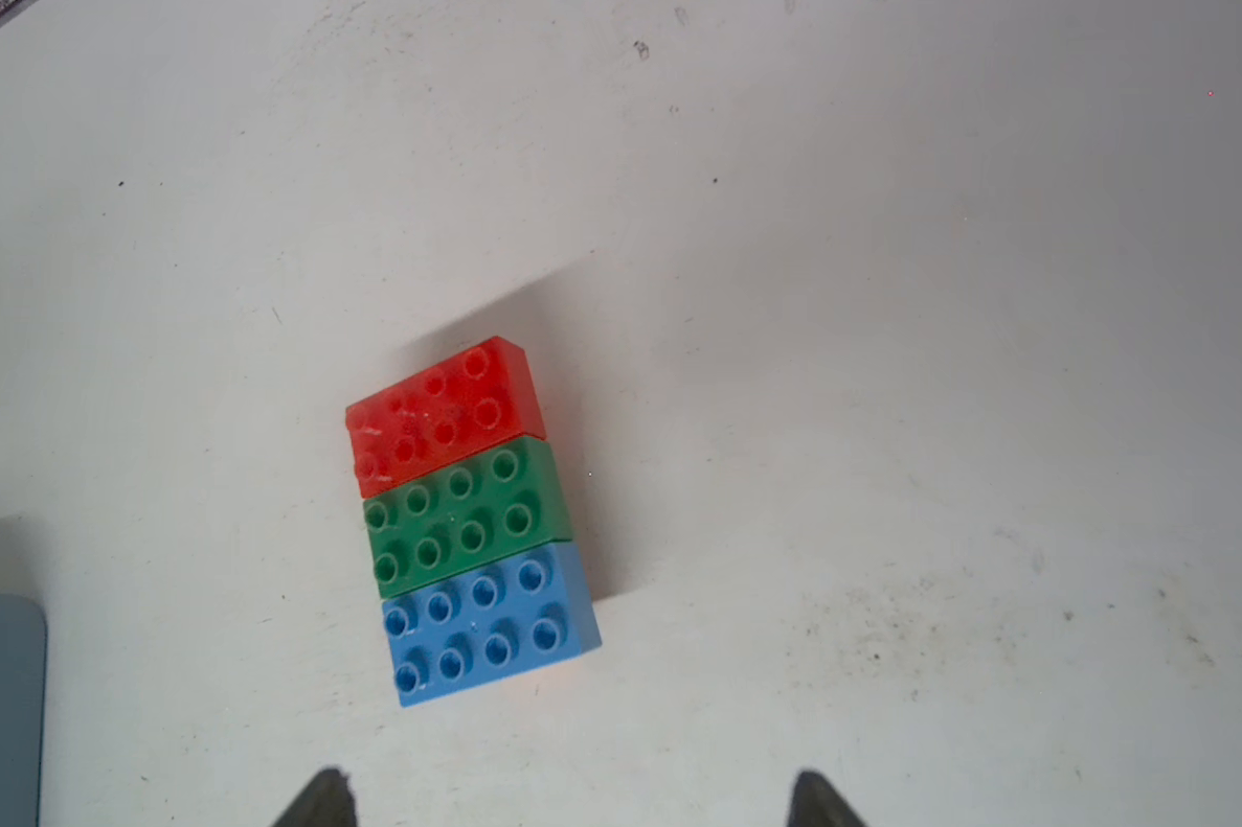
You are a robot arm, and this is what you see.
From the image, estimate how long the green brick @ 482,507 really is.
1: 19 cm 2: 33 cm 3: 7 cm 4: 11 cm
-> 3
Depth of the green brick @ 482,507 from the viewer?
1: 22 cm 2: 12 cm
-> 1
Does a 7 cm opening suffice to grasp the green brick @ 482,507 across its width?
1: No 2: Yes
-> 2
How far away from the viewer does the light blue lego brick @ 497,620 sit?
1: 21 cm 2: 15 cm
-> 1
